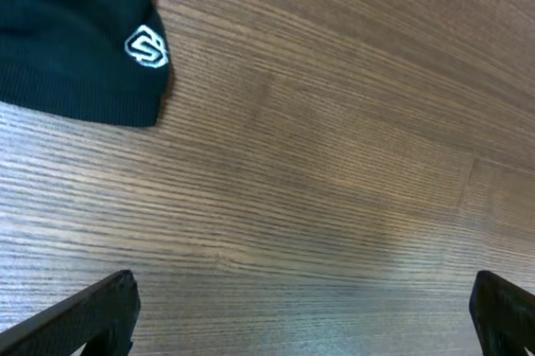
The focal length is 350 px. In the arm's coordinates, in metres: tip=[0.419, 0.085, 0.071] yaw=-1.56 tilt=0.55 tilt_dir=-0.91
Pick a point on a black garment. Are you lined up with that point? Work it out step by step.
Black garment: pixel (67, 58)
Spot straight below the gripper: (230, 211)
Error right in the image ≈ -0.062 m
Error up in the image ≈ 0.068 m
Image right, in the arm's axes = (cos(yaw), sin(yaw)) = (cos(-1.56), sin(-1.56)) = (0.011, -1.000)
Image up, in the arm's axes = (-sin(yaw), cos(yaw)) = (1.000, 0.011)
Move = error right · image right + error up · image up = -0.062 · (0.011, -1.000) + 0.068 · (1.000, 0.011) = (0.067, 0.063) m
New position = tip + move = (0.419, 0.085) + (0.067, 0.063) = (0.486, 0.148) m
Length of the move = √(0.067² + 0.063²) = 0.092 m
Lined up (within 0.02 m)? 0.092 ≥ 0.02, so no
